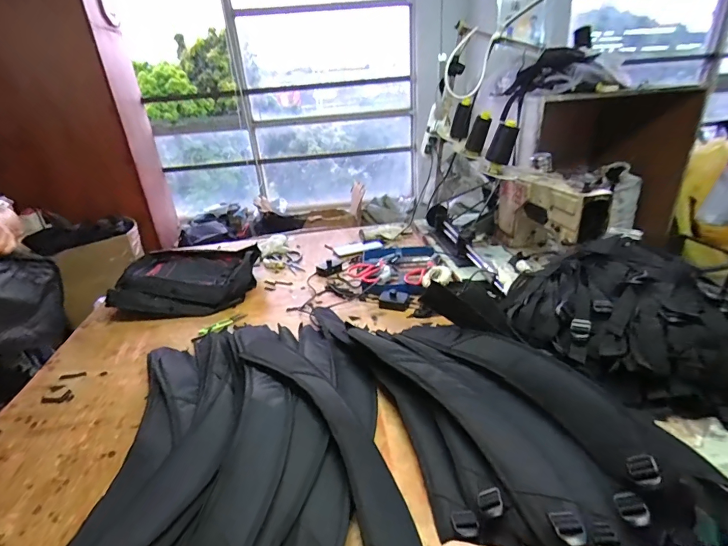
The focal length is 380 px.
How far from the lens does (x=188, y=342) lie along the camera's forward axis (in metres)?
0.91

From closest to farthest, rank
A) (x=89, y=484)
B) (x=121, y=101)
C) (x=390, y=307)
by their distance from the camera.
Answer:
(x=89, y=484), (x=390, y=307), (x=121, y=101)

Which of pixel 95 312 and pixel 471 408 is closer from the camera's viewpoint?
pixel 471 408

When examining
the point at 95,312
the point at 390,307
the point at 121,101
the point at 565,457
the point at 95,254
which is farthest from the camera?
the point at 121,101

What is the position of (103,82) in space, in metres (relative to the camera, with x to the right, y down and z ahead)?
(-1.529, -1.117, 2.250)

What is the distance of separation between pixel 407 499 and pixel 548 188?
860 mm

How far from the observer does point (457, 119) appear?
1276 millimetres

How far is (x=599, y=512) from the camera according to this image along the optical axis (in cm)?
46.8

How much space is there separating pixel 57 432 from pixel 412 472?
631 mm

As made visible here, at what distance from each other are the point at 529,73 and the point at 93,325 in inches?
80.85

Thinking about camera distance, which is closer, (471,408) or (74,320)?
(471,408)

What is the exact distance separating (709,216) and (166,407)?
1969 mm

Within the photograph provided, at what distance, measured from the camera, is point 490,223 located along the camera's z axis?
135.9 cm

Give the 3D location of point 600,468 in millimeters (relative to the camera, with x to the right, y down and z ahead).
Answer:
(314, 259, 510)

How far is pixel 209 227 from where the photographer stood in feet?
7.77

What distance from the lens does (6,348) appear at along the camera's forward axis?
2.951 ft

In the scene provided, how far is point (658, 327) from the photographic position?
0.63 m

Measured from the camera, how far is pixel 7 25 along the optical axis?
1.91 metres

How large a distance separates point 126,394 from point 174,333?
7.83 inches

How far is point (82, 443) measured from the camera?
0.66 metres

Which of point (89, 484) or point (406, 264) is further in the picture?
point (406, 264)

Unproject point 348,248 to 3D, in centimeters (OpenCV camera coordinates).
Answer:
(-5.3, -8.5, 135.4)

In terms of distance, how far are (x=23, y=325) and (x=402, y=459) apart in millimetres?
959
